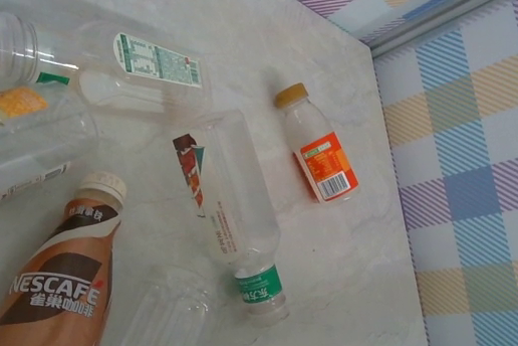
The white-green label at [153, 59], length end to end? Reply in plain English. Approximately 7.5 centimeters.
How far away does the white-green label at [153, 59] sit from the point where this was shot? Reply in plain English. 30.2 centimeters, roughly.
